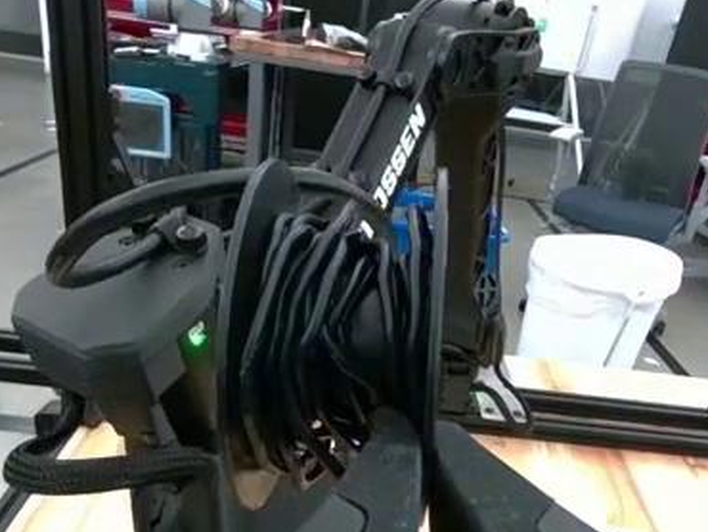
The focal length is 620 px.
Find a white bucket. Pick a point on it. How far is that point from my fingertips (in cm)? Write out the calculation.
Where the fingertips would meet: pixel (425, 443), depth ≈ 10.9 cm
White bucket: pixel (601, 276), depth ≈ 167.5 cm
Forward = object depth − fingertip depth = 167.5 − 10.9 = 156.6 cm
Right of the fingertips ≈ 63.3 cm
Down from the fingertips ≈ -18.4 cm
Total distance = √(forward² + right² + down²) = √(156.6² + 63.3² + (-18.4)²) = 169.9 cm
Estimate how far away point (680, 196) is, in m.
2.673
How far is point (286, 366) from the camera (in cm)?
12.9
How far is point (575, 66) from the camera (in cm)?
443.7
